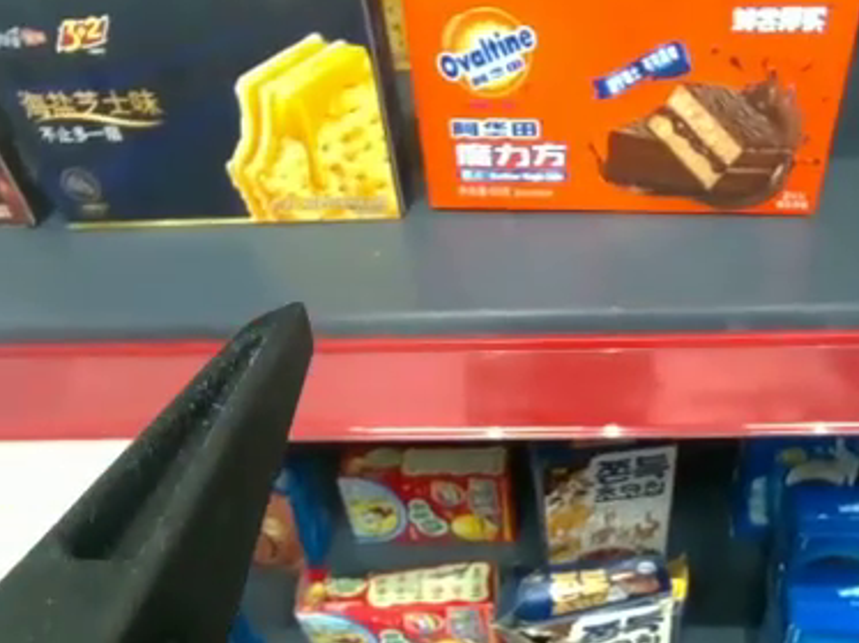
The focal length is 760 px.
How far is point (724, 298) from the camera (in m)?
0.29
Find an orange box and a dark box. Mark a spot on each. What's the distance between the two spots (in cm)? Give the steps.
Orange box: at (627, 74), depth ≈ 29.3 cm
Dark box: at (192, 79), depth ≈ 28.9 cm
Gap in the image plane ≈ 16.8 cm
Depth gap = 29.3 - 28.9 = 0.4 cm
Total distance = √(gap in the image plane² + depth gap²) = √(16.8² + 0.4²) = 16.8 cm
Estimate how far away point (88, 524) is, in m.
0.08
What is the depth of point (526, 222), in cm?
32.7
